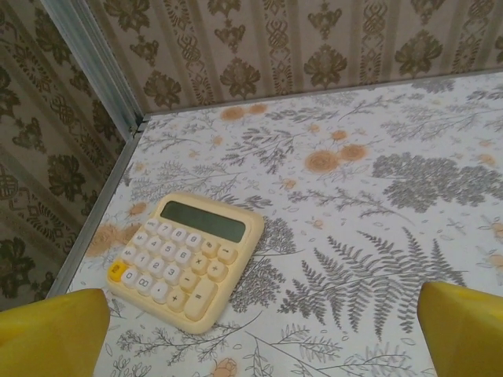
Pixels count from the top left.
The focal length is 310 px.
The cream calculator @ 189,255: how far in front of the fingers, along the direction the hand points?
16.5 centimetres
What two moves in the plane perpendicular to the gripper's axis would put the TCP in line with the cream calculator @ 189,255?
Left 6.4 centimetres, then down 11.2 centimetres
